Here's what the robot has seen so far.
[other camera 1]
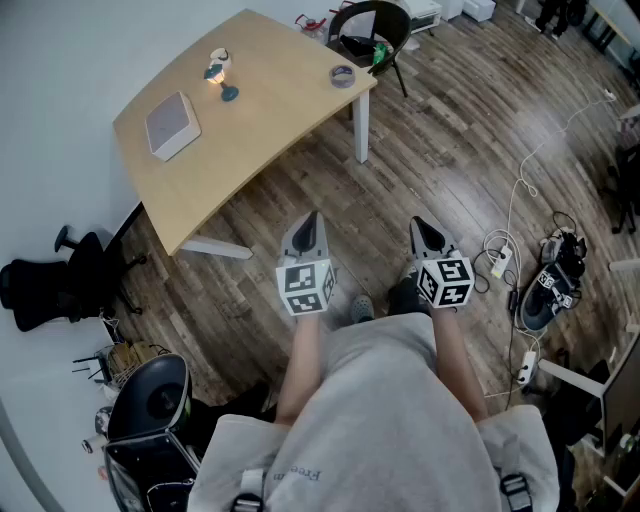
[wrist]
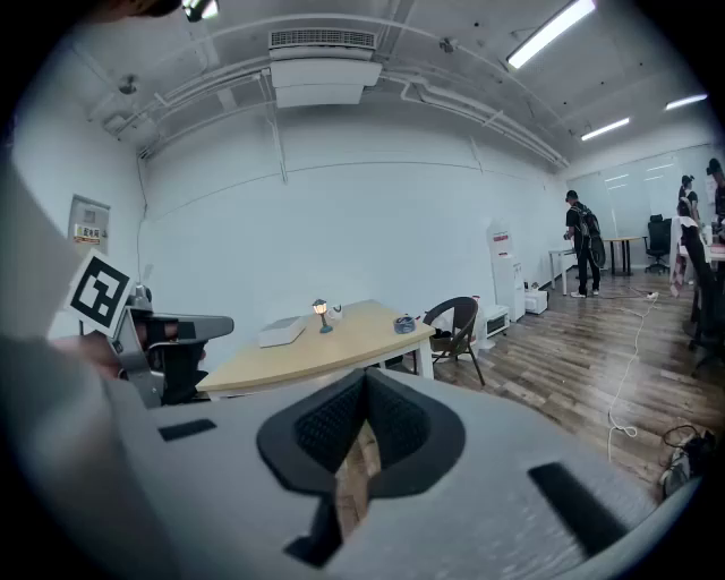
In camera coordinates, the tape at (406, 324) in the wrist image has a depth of 0.68 meters.
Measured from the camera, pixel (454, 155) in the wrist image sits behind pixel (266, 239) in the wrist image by 0.43 meters.
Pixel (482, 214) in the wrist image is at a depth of 1.94 meters.
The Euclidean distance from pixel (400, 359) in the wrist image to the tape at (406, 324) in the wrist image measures 1.24 meters.
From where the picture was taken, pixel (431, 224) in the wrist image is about 1.76 meters away.
